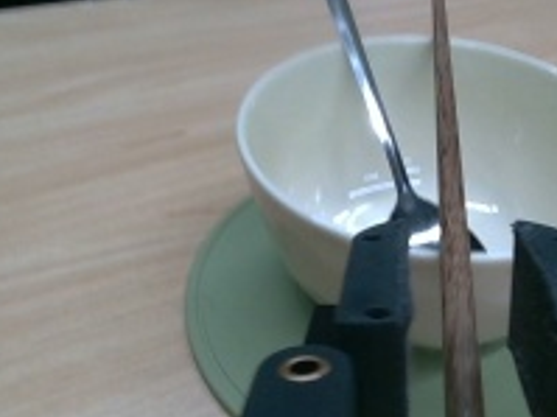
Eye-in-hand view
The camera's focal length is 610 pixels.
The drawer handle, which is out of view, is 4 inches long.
For this image, determine the depth of the green coaster at [228, 326]. Use a full sentence. From the viewpoint of this photo, the green coaster at [228, 326] is 21.0 cm away.
Looking at this photo, what's the depth of pixel [4, 309]? Use a full sentence. The estimated depth of pixel [4, 309] from the camera is 22.6 cm.
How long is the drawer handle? 4 inches
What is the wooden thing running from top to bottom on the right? A thin wooden stick, like a chopstick
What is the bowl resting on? The bowl is on a green mat.
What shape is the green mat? The green mat looks round.
